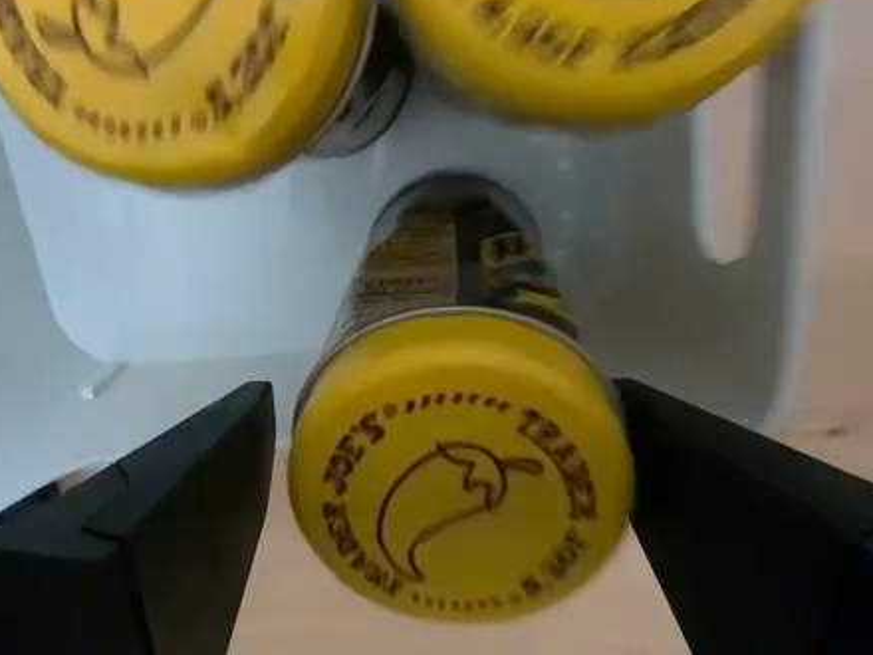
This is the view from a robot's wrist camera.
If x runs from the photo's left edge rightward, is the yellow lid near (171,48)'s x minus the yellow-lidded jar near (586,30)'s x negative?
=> yes
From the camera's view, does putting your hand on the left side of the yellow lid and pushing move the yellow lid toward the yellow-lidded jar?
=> yes
